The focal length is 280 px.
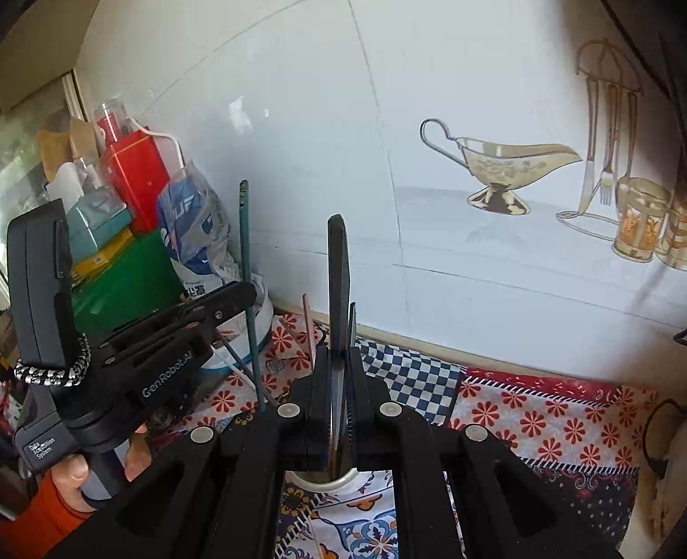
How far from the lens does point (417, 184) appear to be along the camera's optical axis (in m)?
0.23

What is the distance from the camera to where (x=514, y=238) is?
213 mm

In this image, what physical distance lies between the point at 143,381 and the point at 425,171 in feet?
0.80

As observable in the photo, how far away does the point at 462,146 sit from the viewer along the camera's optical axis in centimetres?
18.8

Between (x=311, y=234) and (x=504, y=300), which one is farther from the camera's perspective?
(x=311, y=234)

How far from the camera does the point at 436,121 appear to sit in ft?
0.61

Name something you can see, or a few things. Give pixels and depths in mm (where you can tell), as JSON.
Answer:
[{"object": "knife", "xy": [339, 270]}, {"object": "green chopstick", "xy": [246, 243]}, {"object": "cup", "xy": [341, 483], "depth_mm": 207}]

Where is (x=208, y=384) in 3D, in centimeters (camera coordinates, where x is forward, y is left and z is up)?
(40.6, 22.9, -17.9)

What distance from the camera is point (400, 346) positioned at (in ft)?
1.23

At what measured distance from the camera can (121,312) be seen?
37.2 centimetres

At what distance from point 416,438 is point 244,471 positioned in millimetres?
45

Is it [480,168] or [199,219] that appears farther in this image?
[199,219]

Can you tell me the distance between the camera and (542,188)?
0.559 ft

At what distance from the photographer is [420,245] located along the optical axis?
276 mm

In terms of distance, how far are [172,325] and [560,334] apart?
14.19 inches

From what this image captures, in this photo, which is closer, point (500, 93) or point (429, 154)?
point (500, 93)

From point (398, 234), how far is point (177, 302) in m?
0.44

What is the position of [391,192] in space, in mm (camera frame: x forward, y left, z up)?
(252, -46, 83)
